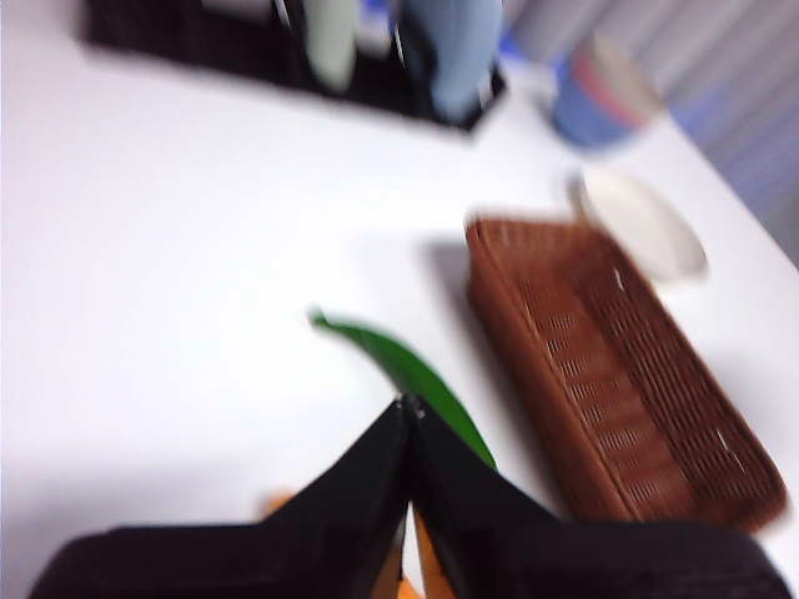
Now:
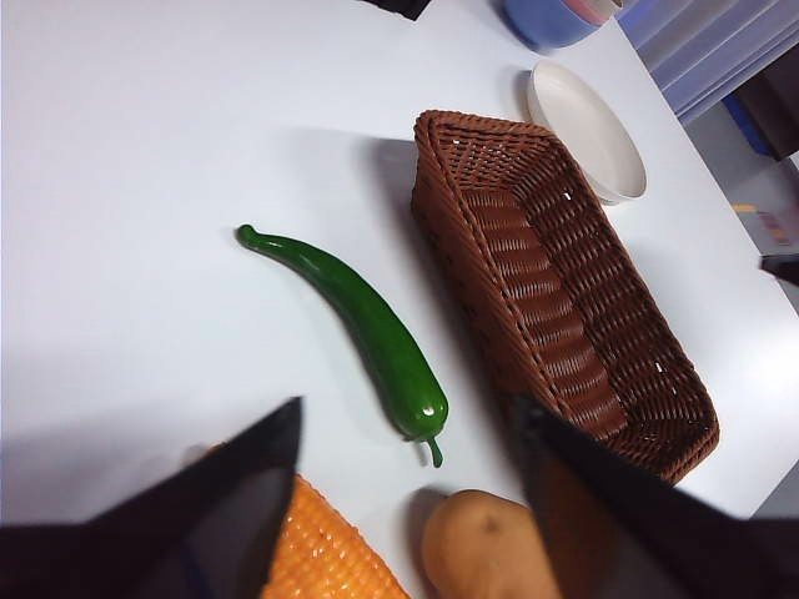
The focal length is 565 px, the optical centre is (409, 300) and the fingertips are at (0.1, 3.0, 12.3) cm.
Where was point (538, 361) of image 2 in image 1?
[589, 433]
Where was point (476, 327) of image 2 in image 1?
[529, 402]
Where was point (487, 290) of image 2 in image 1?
[537, 368]
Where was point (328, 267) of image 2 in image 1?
[390, 349]
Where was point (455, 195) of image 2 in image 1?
[504, 284]
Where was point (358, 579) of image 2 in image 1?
out of view
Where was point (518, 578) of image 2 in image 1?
out of view
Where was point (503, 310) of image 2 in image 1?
[552, 385]
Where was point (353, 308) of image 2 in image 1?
[411, 383]
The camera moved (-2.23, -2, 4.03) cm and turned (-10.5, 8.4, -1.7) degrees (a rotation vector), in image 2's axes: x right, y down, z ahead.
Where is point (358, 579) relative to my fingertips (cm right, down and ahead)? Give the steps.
In image 1: out of view, so can't triangulate
Estimated depth ≈ 23.1 cm
Right of the camera = (x − centre x) × depth / focal length = (358 − 409) × 23.1 / 565 = -2.1 cm
Down from the camera = (y − centre y) × depth / focal length = (579 − 300) × 23.1 / 565 = 11.4 cm
From the fingertips = (right, down, depth) − fingertips = (-2.1, 11.4, 23.1) − (0.1, 3.0, 12.3) = (-2.2, 8.4, 10.8) cm
Is that point where the fingertips would close? no
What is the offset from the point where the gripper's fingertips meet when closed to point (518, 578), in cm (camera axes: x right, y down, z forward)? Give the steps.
In image 1: out of view, so can't triangulate
Estimated depth ≈ 26.6 cm
Right of the camera = (x − centre x) × depth / focal length = (518 − 409) × 26.6 / 565 = 5.1 cm
Down from the camera = (y − centre y) × depth / focal length = (578 − 300) × 26.6 / 565 = 13.1 cm
From the fingertips = (right, down, depth) − fingertips = (5.1, 13.1, 26.6) − (0.1, 3.0, 12.3) = (5.0, 10.1, 14.3) cm
Is that point where the fingertips would close? no
